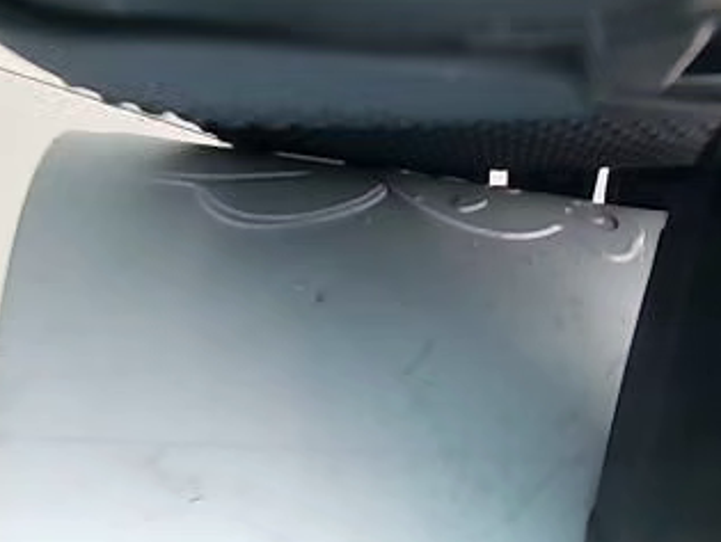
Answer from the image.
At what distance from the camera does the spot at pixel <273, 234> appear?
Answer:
I'd say 3.1 inches.
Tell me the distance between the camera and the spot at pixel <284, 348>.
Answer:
Roughly 2.9 inches.
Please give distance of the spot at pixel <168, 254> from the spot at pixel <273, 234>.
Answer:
roughly 0.4 inches
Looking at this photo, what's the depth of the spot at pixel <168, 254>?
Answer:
Somewhere near 3.1 inches.
